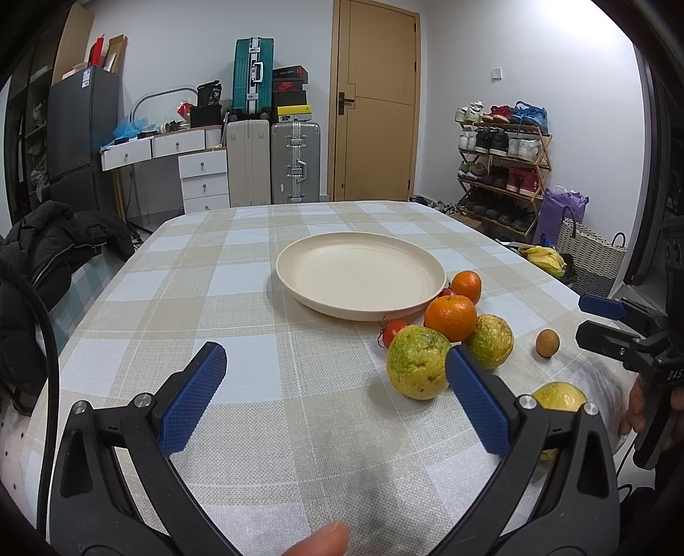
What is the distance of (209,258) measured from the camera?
0.409m

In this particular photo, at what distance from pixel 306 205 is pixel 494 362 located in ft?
2.080

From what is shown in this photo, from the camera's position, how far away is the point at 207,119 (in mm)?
1640

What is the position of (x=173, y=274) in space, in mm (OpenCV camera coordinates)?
(-253, 7, 355)

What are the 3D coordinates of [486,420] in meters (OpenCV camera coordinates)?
(0.050, 0.050, 0.067)

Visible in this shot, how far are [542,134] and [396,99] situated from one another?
5.260 ft

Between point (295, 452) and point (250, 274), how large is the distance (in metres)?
0.270

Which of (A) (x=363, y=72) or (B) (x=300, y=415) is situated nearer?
(B) (x=300, y=415)

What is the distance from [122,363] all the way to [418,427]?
0.912 feet

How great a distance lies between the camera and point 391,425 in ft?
0.547

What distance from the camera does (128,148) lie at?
1.408 m

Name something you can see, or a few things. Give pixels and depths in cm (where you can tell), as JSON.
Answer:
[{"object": "yellow fruit", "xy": [556, 396]}, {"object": "round cream plate", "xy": [361, 275], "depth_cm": 35.2}, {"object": "checked tablecloth", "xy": [257, 377], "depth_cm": 20.4}]

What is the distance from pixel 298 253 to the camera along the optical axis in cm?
38.8

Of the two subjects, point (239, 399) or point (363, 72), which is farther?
point (363, 72)

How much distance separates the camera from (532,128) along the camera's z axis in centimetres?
114.0

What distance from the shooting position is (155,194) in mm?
2014

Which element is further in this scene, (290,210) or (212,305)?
(290,210)

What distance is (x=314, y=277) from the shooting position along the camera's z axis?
0.344m
